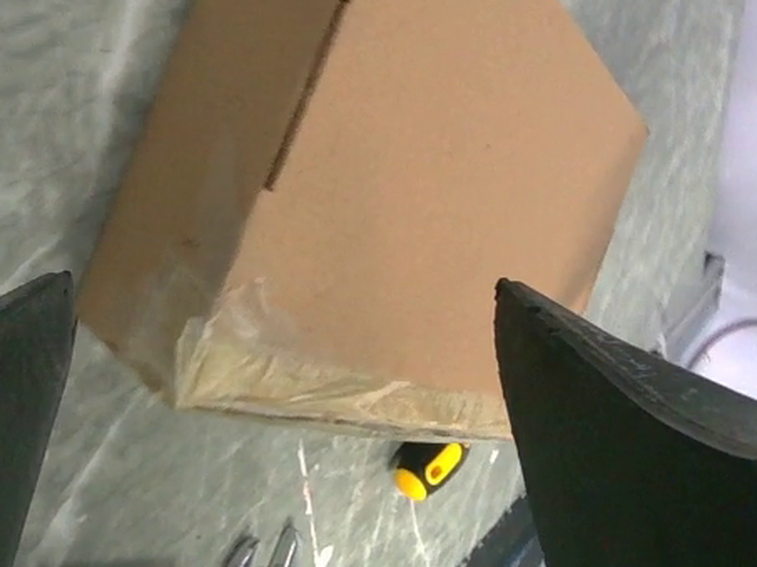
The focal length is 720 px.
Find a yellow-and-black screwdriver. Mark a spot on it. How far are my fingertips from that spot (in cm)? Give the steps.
Where the fingertips would meet: pixel (282, 292), depth ≈ 14.9 cm
Yellow-and-black screwdriver: pixel (428, 465), depth ≈ 39.5 cm
Forward = object depth - fingertip depth = 39.5 - 14.9 = 24.6 cm
Right of the fingertips ≈ 7.0 cm
Down from the fingertips ≈ 12.4 cm
Total distance = √(forward² + right² + down²) = √(24.6² + 7.0² + 12.4²) = 28.4 cm
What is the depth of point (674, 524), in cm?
7.5
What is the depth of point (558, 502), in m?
0.11
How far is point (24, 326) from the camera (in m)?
0.12
